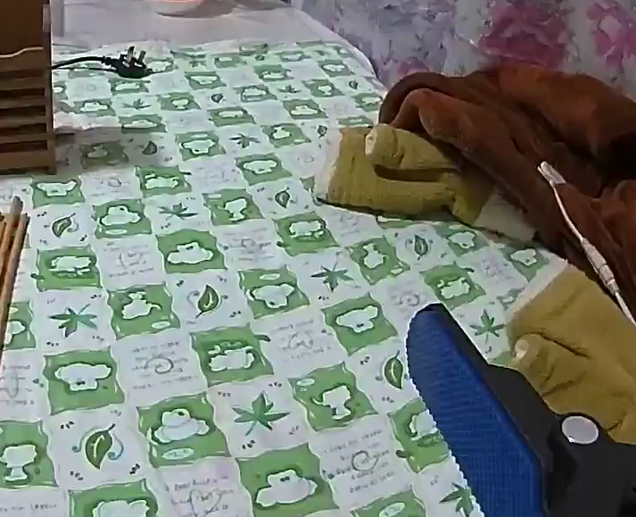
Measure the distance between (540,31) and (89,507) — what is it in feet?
2.031

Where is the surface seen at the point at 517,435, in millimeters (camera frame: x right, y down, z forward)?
(33, 29, 82)

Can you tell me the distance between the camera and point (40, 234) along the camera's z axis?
378 millimetres

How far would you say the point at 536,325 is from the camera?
349 mm

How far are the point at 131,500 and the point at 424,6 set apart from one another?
716 mm

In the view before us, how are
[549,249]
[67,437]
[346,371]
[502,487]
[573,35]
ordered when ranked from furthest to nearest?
[573,35]
[549,249]
[346,371]
[67,437]
[502,487]

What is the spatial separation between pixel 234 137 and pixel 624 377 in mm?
412

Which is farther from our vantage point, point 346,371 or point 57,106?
point 57,106

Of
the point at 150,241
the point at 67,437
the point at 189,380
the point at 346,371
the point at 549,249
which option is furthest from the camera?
the point at 549,249

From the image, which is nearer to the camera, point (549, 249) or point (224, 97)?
point (549, 249)

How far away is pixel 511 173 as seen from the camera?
0.430m

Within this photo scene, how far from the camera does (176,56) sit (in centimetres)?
65.0

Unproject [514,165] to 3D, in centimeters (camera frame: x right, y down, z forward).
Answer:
(16.4, -6.9, 43.0)

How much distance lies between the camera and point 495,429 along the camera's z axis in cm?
8.7

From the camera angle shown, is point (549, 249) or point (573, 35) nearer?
point (549, 249)

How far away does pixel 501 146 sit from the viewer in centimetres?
42.2

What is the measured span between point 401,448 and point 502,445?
24.6cm

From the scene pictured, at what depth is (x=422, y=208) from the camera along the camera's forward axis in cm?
48.5

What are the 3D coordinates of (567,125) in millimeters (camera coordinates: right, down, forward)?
(257, -118, 502)

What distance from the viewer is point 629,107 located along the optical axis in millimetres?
437

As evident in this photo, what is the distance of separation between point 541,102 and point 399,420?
377 mm

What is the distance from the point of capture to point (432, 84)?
22.59 inches

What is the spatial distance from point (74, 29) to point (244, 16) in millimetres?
287
